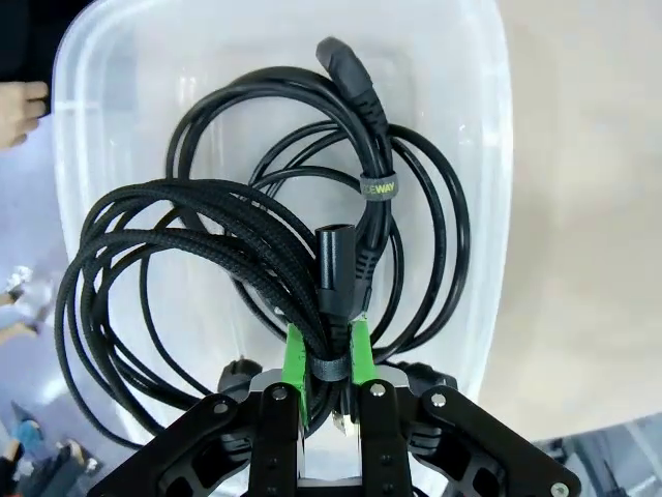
<question>Depth order question: does the spot at pixel (257, 184) come after the spot at pixel (338, 113) going away from the camera? True or false?</question>
<answer>true</answer>
<question>does the spot at pixel (113, 111) exceed 2.8 in in distance from the camera
True or false?</question>
<answer>true</answer>
<question>closer one? the spot at pixel (213, 149) / the spot at pixel (544, 473)</question>
<answer>The closer one is the spot at pixel (544, 473).</answer>
<question>Camera distance of the spot at pixel (522, 283)? Give it in inches.</question>
<answer>10.6 in.</answer>
